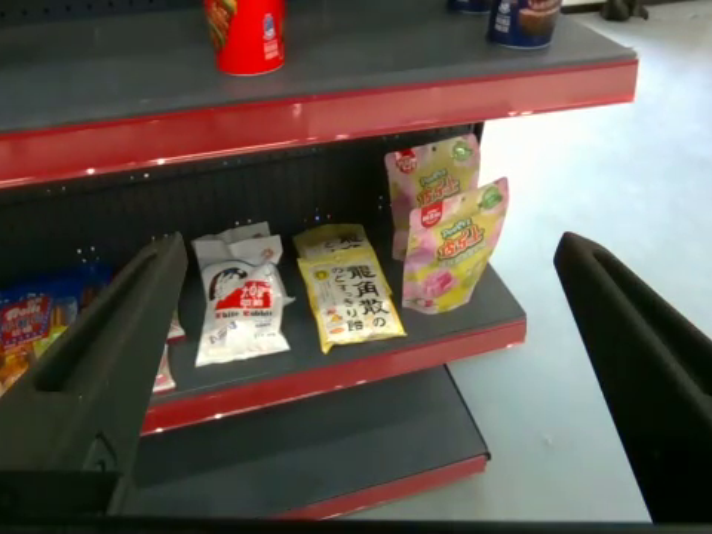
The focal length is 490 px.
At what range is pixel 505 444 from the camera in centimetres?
129.9

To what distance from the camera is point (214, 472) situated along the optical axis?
1.04m

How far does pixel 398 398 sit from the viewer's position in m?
1.18

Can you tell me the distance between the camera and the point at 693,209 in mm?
2100

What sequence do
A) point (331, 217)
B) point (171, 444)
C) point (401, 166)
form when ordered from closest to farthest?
point (401, 166)
point (331, 217)
point (171, 444)

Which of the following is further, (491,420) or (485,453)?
(491,420)

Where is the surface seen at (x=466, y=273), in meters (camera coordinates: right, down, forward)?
(0.175, 0.011, 0.792)

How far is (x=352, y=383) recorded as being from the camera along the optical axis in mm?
755

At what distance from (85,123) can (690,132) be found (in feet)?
9.40

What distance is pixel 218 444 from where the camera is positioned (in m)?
1.08

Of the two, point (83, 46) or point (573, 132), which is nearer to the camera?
point (83, 46)

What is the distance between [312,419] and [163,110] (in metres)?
0.89

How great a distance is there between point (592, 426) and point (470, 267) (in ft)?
2.78

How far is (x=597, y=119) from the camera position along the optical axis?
2533 millimetres

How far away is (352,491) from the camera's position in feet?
3.38

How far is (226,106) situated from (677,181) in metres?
2.38

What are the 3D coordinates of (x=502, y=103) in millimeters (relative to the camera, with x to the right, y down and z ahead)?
(139, -157, 474)

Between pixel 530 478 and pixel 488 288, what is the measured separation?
63.7 cm

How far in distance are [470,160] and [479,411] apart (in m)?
0.79

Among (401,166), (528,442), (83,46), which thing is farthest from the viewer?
(528,442)

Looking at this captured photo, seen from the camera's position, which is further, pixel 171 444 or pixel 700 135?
pixel 700 135

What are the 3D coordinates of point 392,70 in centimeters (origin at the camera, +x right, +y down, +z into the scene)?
(3.3, -17.9, 44.6)

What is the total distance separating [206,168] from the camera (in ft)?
2.61
